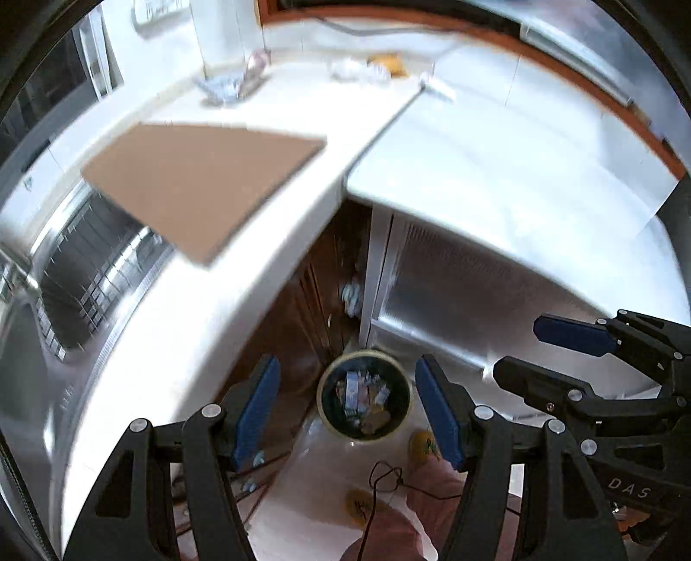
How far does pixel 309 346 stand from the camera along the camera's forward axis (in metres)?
0.427

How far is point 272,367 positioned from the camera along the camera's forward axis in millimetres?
107

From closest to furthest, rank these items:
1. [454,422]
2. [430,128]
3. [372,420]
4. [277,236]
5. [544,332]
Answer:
[454,422], [544,332], [277,236], [430,128], [372,420]

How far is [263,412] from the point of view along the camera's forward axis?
0.294 feet

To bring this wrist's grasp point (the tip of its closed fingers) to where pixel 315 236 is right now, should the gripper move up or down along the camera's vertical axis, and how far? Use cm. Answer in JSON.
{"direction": "up", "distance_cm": 8.2}

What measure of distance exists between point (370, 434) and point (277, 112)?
0.689 metres

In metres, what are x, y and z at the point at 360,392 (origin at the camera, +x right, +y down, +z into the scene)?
(0.046, 0.268, 0.691)

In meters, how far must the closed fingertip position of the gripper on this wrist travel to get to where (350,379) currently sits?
0.609

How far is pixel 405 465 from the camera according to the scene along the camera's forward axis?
675 millimetres

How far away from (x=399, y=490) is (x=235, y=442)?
32.21 inches

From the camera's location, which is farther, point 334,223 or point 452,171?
point 334,223

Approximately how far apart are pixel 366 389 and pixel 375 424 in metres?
0.101

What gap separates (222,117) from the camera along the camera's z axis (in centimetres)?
28.6

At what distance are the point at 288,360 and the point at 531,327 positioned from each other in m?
0.328

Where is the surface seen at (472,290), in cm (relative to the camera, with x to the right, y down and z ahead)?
(14.8, -0.4, 28.4)

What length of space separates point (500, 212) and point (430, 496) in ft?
1.974

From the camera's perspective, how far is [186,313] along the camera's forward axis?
0.152 metres

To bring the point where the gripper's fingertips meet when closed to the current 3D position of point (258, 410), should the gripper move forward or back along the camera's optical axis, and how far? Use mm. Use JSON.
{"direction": "back", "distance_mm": 45}

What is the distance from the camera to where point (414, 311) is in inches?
15.48

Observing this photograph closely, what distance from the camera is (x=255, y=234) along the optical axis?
177mm

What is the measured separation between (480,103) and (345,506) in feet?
3.335

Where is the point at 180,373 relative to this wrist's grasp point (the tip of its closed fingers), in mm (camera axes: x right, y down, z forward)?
(-98, 13, 4)

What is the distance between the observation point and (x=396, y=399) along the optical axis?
647mm

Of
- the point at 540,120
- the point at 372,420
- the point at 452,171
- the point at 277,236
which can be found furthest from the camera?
the point at 372,420

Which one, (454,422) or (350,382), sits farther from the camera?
(350,382)

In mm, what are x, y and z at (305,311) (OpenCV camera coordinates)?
(-49, 22, 333)

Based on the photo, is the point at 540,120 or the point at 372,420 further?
the point at 372,420
